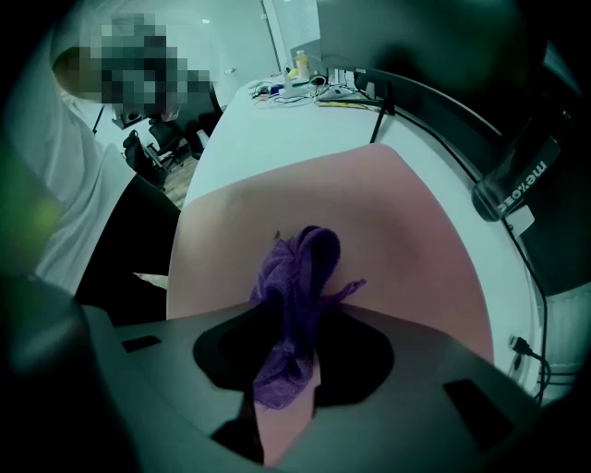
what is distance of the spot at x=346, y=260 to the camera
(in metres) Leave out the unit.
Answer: 0.139
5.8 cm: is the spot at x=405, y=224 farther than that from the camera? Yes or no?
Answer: Yes.
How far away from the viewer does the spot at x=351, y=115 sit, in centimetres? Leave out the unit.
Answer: 28.4
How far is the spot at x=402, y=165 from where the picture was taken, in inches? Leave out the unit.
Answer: 7.1
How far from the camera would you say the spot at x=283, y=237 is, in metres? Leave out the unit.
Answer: 0.161
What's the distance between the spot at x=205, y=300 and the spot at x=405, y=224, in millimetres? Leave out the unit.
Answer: 259
